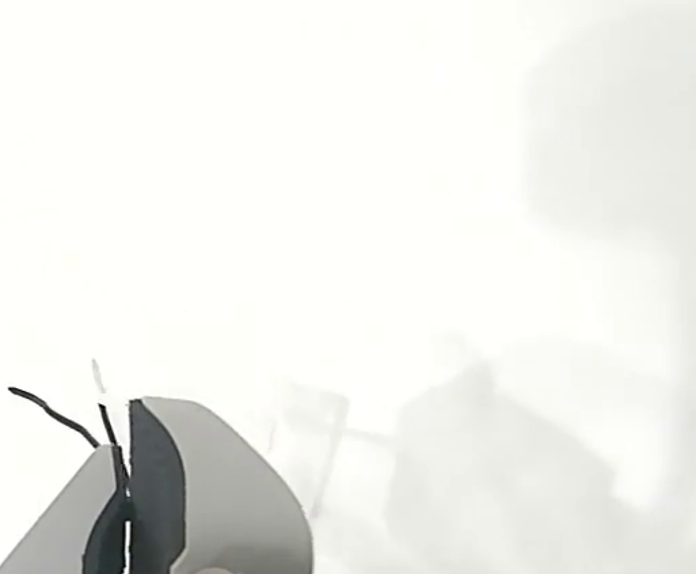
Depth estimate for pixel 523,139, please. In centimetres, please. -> roughly 16.2 centimetres
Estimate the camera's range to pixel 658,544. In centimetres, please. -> roughly 14.5 centimetres
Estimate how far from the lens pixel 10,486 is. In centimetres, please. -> roughly 23.3 centimetres
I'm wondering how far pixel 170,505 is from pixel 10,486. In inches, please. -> roughly 7.3 inches
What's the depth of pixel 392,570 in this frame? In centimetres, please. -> roughly 16.7 centimetres
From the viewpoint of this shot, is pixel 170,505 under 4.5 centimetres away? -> no
